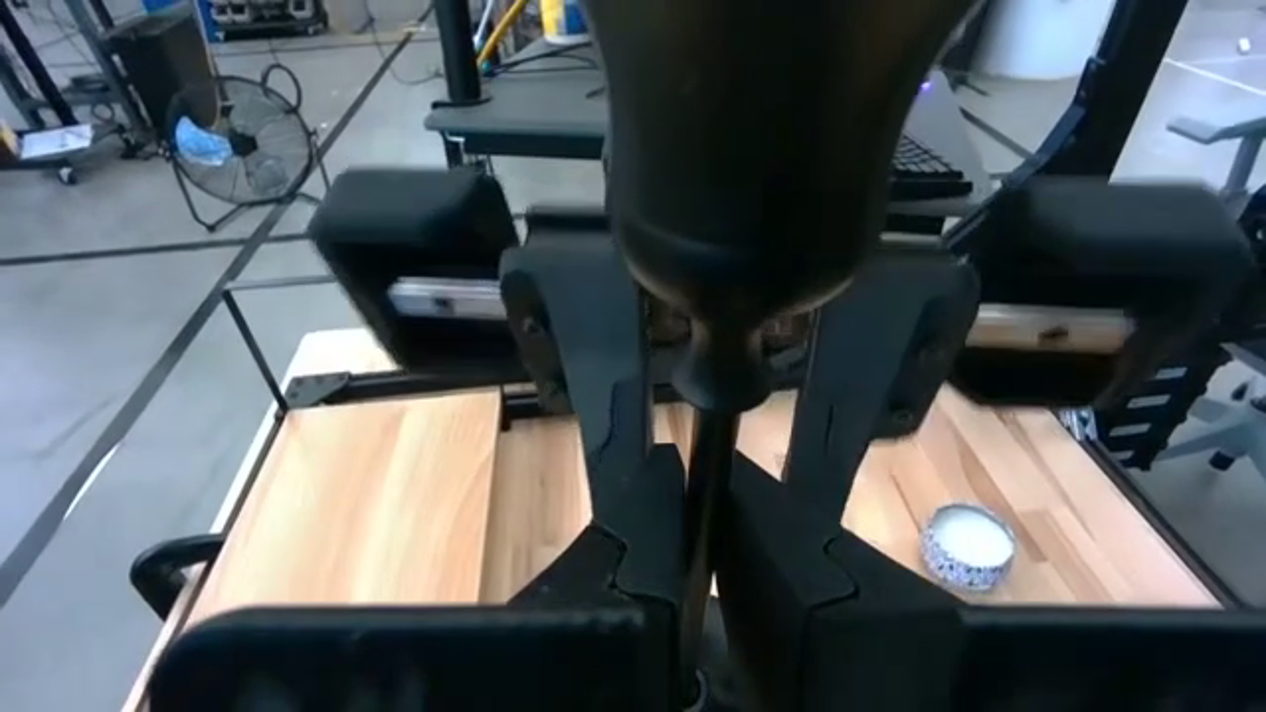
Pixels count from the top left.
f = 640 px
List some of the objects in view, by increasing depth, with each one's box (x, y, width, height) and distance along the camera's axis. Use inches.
blue and white bowl: [920, 504, 95, 87], 18.2 in
wooden board: [125, 330, 1092, 380], 19.8 in
black keyboard: [890, 134, 81, 68], 31.4 in
black floor fan: [164, 65, 166, 166], 110.4 in

